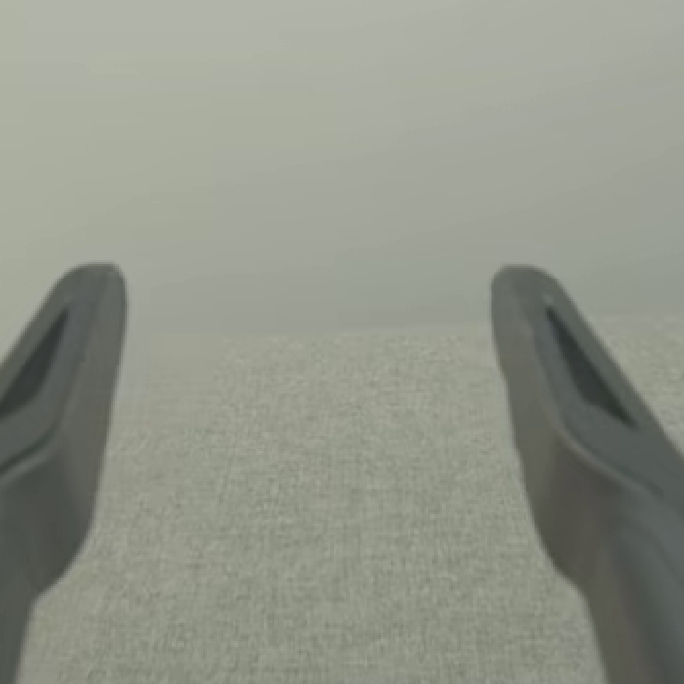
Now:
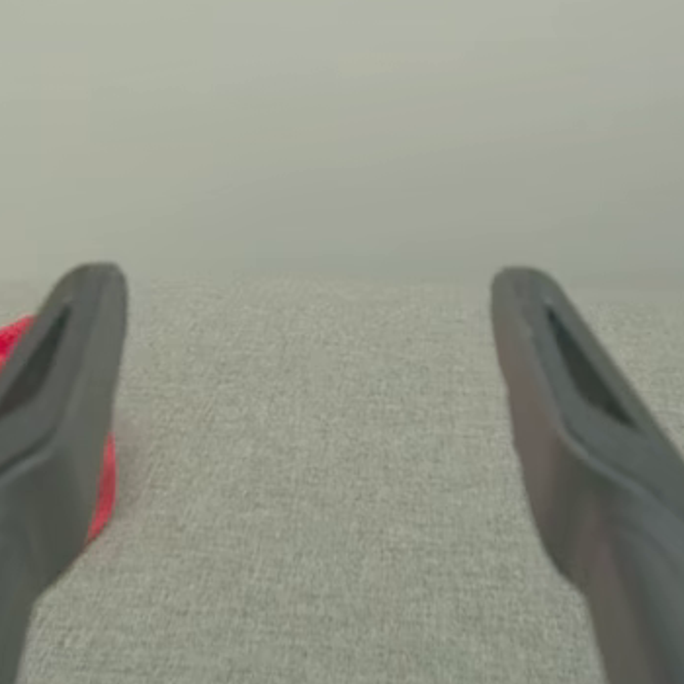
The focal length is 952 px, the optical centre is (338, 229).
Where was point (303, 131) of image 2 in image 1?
[202, 154]
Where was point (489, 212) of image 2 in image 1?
[416, 224]
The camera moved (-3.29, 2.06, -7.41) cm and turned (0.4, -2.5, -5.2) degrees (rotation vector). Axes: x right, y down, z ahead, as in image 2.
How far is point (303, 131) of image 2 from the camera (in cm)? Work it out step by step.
Match in image 1: (202, 154)
Lens distortion: small
With the camera's turn undone = (202, 154) rotated by (-0.4, 2.5, 5.2) degrees = (251, 151)
Disparity in x = 251 − 303 = -52 px
Pixels from centre = 251 − 338 = -87 px
Depth = (focal length × move right − pixels from centre × move ahead) / disparity = (952 × (-3.29) − (-87) × (-7.41)) / (-52) = (-3132.08 − 644.67) / (-52) = -3776.75 / (-52) = 72.6 cm
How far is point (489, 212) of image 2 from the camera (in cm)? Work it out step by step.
Match in image 1: (416, 224)
Lens distortion: small
With the camera's turn undone = (416, 224) rotated by (-0.4, 2.5, 5.2) degrees = (458, 240)
Disparity in x = 458 − 489 = -31 px
Pixels from centre = 458 − 338 = 120 px
Depth = (focal length × move right − pixels from centre × move ahead) / disparity = (952 × (-3.29) − 120 × (-7.41)) / (-31) = (-3132.08 − (-889.2)) / (-31) = -2242.88 / (-31) = 72.4 cm
